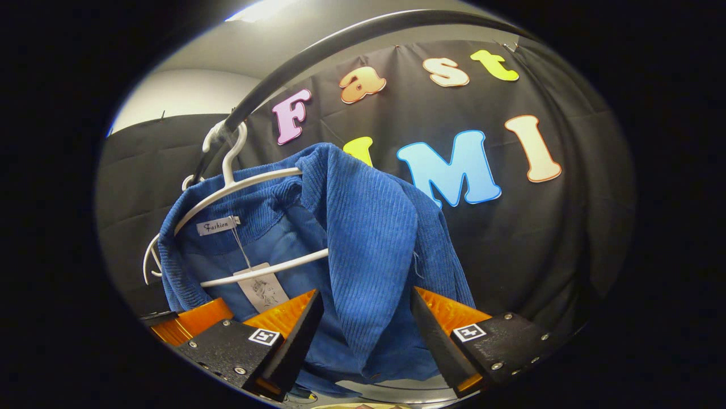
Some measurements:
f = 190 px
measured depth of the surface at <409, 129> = 647 mm.
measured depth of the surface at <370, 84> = 647 mm.
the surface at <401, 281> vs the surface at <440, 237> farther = The surface at <440, 237>.
